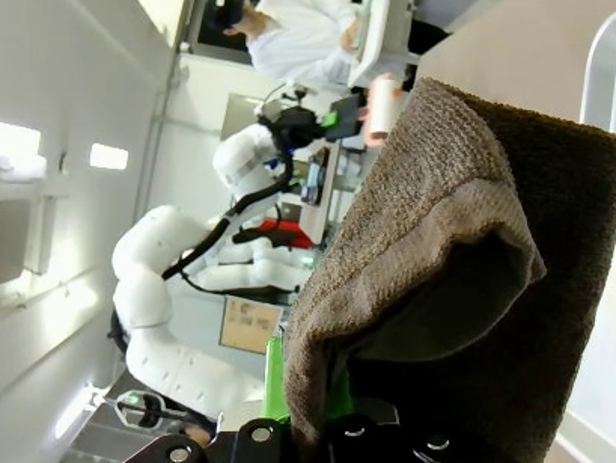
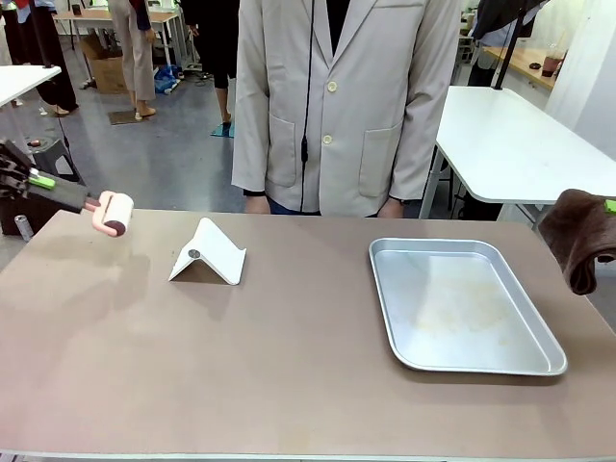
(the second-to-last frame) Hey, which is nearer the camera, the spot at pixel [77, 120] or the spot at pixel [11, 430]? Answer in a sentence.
In the comparison between the spot at pixel [77, 120] and the spot at pixel [11, 430], the closer to the camera is the spot at pixel [11, 430].

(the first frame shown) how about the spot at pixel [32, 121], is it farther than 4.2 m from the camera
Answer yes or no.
no

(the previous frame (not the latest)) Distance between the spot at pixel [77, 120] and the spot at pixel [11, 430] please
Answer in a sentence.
The distance of the spot at pixel [77, 120] from the spot at pixel [11, 430] is about 2.26 m.

